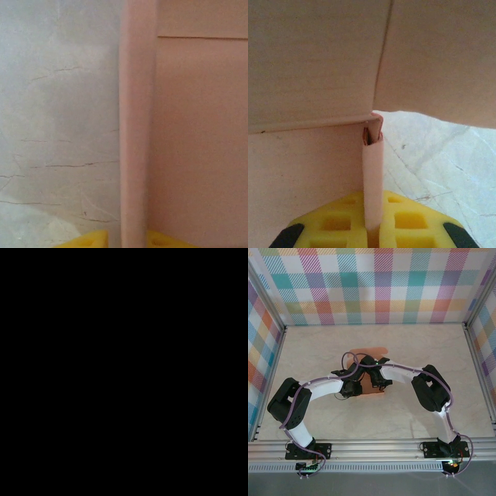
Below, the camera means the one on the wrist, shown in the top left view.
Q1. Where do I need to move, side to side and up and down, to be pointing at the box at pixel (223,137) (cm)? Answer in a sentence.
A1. Shift it 3.9 cm to the right and 3.6 cm up.

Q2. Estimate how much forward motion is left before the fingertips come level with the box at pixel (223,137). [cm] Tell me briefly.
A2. About 1.8 cm, forward only.

